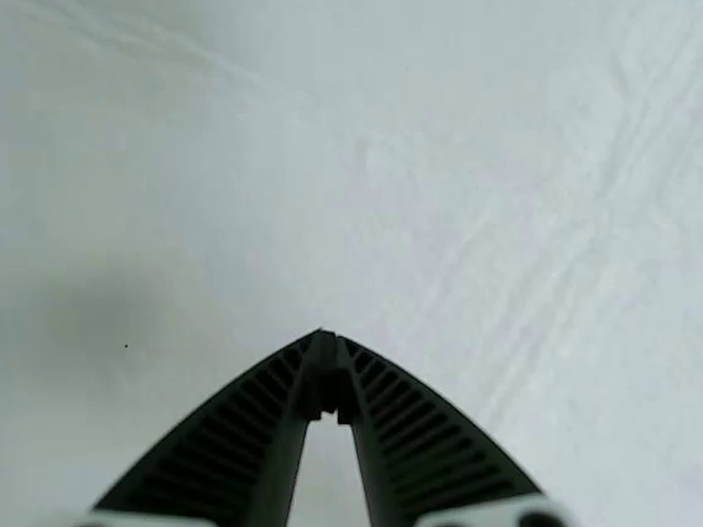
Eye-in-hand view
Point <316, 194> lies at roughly 198 millimeters from the camera.
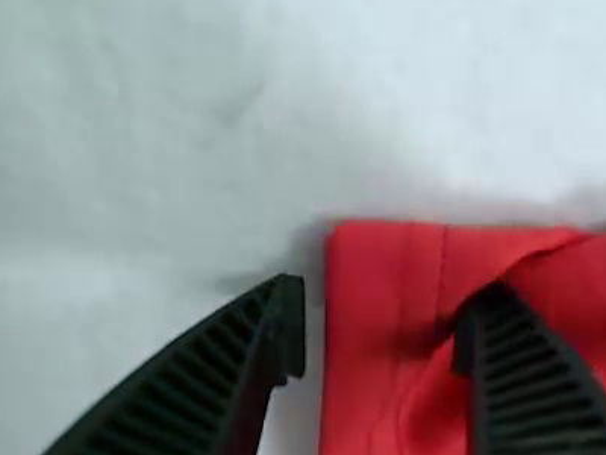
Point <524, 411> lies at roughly 93 millimeters from the camera.
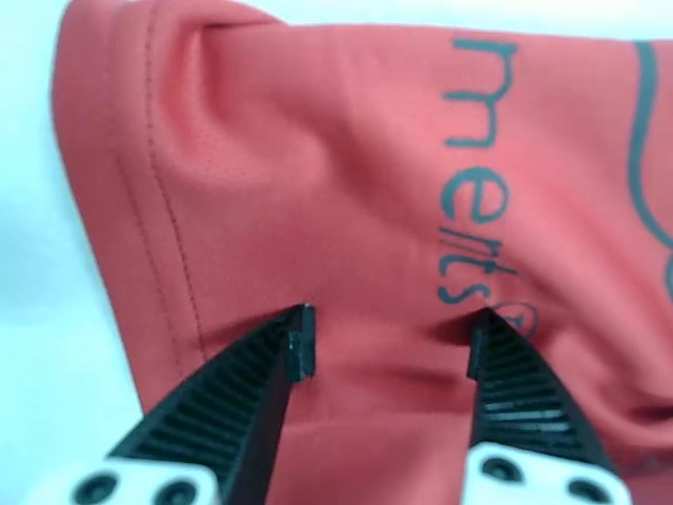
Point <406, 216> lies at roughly 104 millimeters from the camera.
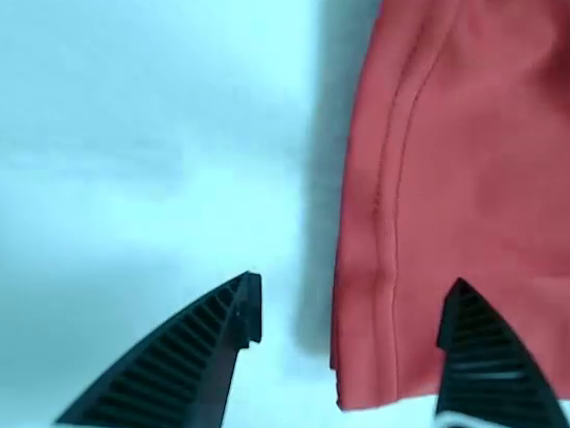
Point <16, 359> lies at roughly 174 millimeters from the camera.
